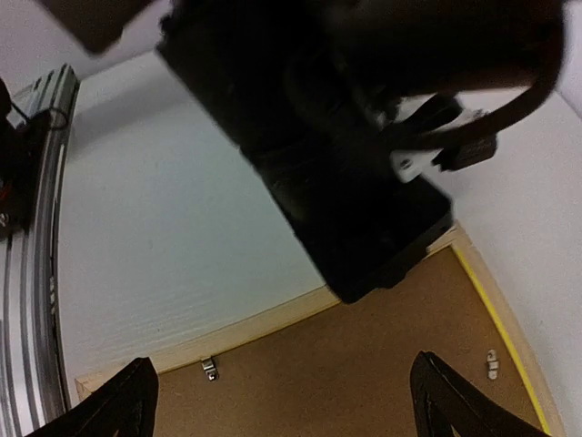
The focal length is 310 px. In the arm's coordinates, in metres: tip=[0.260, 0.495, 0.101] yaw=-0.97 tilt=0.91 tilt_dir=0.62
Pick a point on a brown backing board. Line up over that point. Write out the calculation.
Brown backing board: pixel (326, 375)
Where the gripper would land: (287, 369)
Error right in the picture ≈ 0.025 m
Error up in the picture ≈ -0.005 m
Picture right, in the arm's axes = (cos(yaw), sin(yaw)) = (cos(-0.97), sin(-0.97)) = (0.565, -0.825)
Picture up, in the arm's axes = (-sin(yaw), cos(yaw)) = (0.825, 0.565)
Move = error right × picture right + error up × picture up = 0.025 × (0.565, -0.825) + (-0.005) × (0.825, 0.565) = (0.010, -0.023) m
New position = tip + move = (0.260, 0.495) + (0.010, -0.023) = (0.270, 0.472) m
Distance to move = √(0.010² + (-0.023)²) = 0.025 m
Lined up before moving (within 0.02 m)? 0.025 ≥ 0.02, so no
